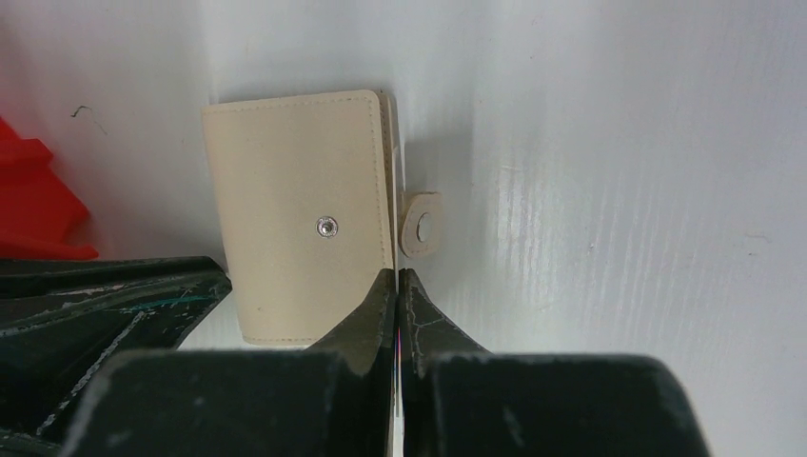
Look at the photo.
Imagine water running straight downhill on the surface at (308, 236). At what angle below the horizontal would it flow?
1 deg
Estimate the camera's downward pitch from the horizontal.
74 deg
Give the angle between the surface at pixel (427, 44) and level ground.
0 deg
